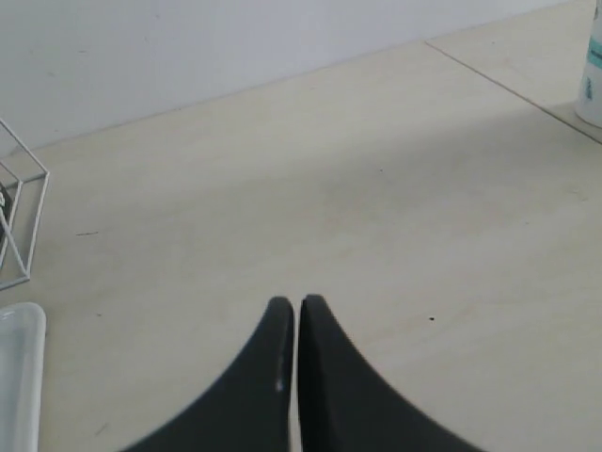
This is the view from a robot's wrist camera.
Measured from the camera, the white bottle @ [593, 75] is 42.6 cm away.
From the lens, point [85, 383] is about 31.6 cm away.
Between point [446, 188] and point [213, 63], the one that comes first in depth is point [446, 188].
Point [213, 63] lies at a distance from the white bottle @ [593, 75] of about 43.4 cm.
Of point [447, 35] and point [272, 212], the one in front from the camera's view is point [272, 212].
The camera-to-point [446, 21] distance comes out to 67.2 cm.
